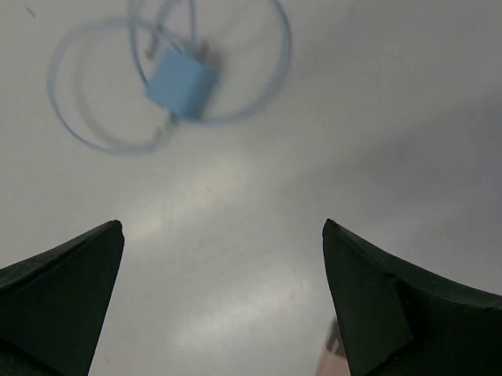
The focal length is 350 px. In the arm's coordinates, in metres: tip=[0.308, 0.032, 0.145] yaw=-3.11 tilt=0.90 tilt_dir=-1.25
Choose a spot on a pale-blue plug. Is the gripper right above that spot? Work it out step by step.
Pale-blue plug: at (180, 82)
Going straight down, the gripper lands at: (287, 206)
Gap right in the image ≈ -0.080 m
Gap up in the image ≈ 0.099 m
Image right, in the arm's axes = (cos(yaw), sin(yaw)) = (cos(-3.11), sin(-3.11)) = (-1.000, -0.032)
Image up, in the arm's axes = (-sin(yaw), cos(yaw)) = (0.032, -1.000)
Move = gap right × image right + gap up × image up = -0.080 × (-1.000, -0.032) + 0.099 × (0.032, -1.000) = (0.083, -0.096) m
Goal = tip + move = (0.308, 0.032) + (0.083, -0.096) = (0.391, -0.064) m
Distance to move = √(0.083² + (-0.096)²) = 0.127 m
Lined up (within 0.02 m)? 0.127 ≥ 0.02, so no
